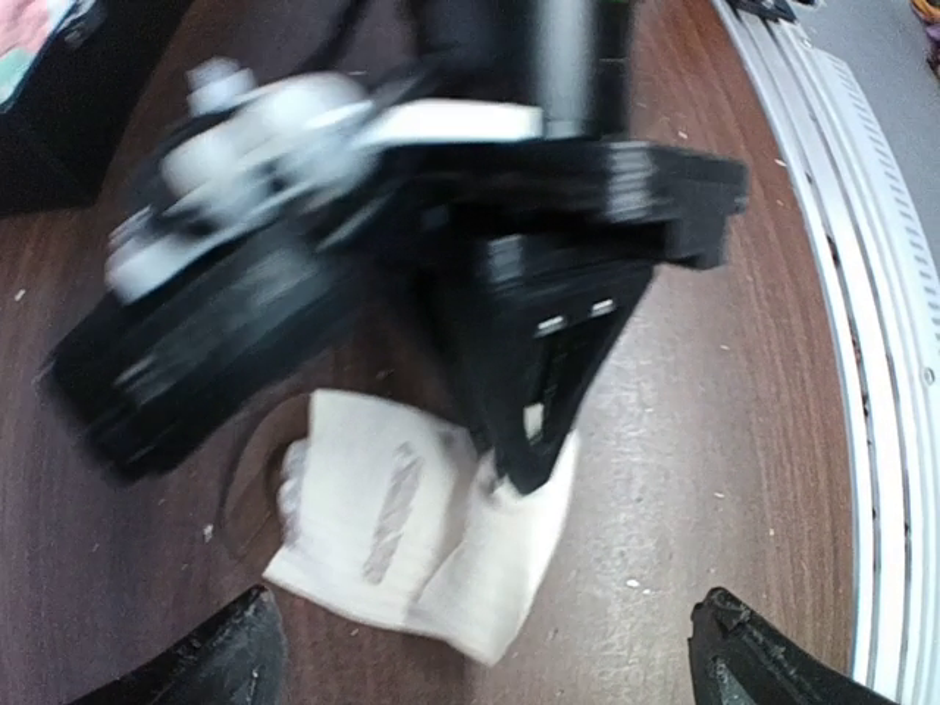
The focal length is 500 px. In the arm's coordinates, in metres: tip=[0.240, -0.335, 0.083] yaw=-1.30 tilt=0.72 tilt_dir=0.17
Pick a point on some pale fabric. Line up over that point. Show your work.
Pale fabric: at (409, 539)
Where the gripper would land: (471, 582)
Error right in the image ≈ -0.021 m
Error up in the image ≈ 0.013 m
Image right, in the arm's axes = (cos(yaw), sin(yaw)) = (cos(-1.30), sin(-1.30)) = (0.267, -0.964)
Image up, in the arm's axes = (-sin(yaw), cos(yaw)) = (0.964, 0.267)
Move = error right × image right + error up × image up = -0.021 × (0.267, -0.964) + 0.013 × (0.964, 0.267) = (0.007, 0.024) m
New position = tip + move = (0.240, -0.335) + (0.007, 0.024) = (0.247, -0.311) m
Distance to move = √(0.007² + 0.024²) = 0.025 m
Lined up before the move (within 0.02 m)? 0.025 ≥ 0.02, so no
